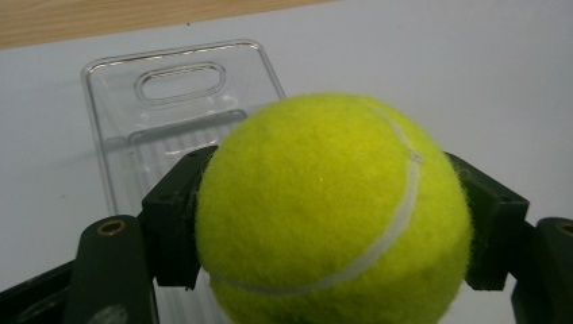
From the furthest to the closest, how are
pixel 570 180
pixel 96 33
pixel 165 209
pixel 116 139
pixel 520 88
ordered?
pixel 520 88
pixel 570 180
pixel 96 33
pixel 116 139
pixel 165 209

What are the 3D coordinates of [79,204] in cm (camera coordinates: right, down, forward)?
(-14.4, 2.9, 20.1)

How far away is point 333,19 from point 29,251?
33.1 cm

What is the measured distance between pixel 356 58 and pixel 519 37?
9.60 inches

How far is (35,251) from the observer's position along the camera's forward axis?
18.6 centimetres

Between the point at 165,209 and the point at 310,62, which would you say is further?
the point at 310,62

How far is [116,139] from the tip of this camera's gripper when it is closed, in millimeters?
179

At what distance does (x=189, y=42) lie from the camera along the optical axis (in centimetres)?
27.4

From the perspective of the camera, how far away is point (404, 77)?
0.306 m

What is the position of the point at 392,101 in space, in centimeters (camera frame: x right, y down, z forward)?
(10.5, -6.0, 28.9)

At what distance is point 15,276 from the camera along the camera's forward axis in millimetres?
179

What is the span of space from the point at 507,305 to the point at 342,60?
25.6 cm

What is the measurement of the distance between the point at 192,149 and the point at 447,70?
284 mm

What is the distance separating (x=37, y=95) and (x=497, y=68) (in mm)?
462

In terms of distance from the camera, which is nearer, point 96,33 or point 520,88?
point 96,33

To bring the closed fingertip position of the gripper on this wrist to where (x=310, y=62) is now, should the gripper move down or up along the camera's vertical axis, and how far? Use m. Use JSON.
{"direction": "up", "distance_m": 0.100}

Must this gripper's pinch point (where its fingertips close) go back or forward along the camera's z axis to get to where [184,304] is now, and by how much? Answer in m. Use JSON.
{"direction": "forward", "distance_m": 0.079}

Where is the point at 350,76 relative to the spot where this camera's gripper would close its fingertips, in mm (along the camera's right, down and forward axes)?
(54, -88, 180)

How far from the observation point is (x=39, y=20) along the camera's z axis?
253 mm

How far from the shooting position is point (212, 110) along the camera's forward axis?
24.8cm

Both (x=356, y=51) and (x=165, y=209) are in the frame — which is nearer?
(x=165, y=209)

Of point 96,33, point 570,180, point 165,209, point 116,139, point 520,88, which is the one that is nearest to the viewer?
point 165,209

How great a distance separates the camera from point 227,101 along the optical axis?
25.3 centimetres

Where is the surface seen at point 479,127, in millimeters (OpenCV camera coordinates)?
(198, -36, 299)

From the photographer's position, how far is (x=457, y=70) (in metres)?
0.326

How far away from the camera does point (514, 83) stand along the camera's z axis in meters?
0.337

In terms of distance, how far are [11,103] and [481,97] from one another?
1.420ft
